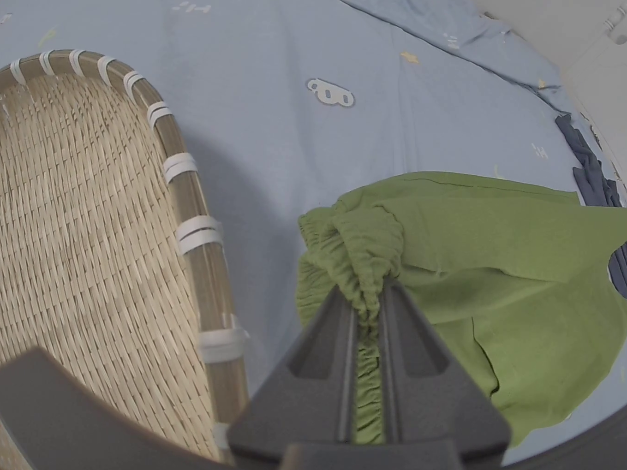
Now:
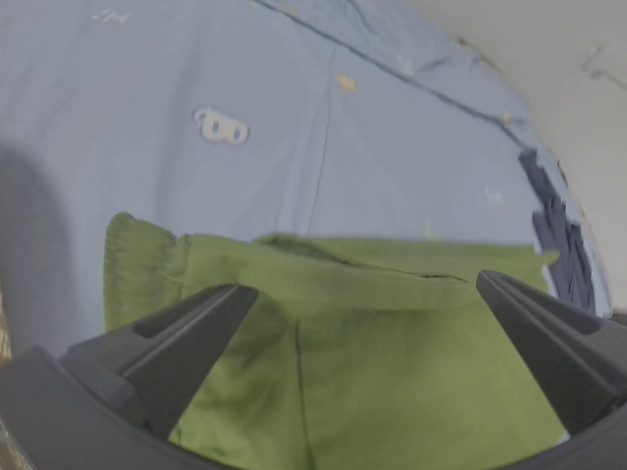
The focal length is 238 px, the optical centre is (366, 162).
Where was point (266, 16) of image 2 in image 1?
[328, 4]
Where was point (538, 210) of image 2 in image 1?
[577, 166]
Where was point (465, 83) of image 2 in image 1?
[502, 54]
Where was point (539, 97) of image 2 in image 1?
[568, 64]
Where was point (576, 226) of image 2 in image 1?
[611, 182]
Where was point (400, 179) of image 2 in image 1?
[469, 134]
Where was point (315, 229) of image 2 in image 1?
[421, 169]
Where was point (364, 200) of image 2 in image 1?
[448, 149]
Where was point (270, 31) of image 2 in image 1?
[337, 16]
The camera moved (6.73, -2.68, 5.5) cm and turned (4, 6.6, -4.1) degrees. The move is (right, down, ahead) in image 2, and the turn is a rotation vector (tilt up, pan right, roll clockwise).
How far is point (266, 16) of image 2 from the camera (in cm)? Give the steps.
Same point in image 1: (328, 4)
Lens distortion: too large to triangulate
Depth by eye ≈ 32.5 cm
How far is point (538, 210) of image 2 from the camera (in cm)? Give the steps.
Same point in image 1: (577, 166)
Lens distortion: too large to triangulate
Depth by eye ≈ 48.2 cm
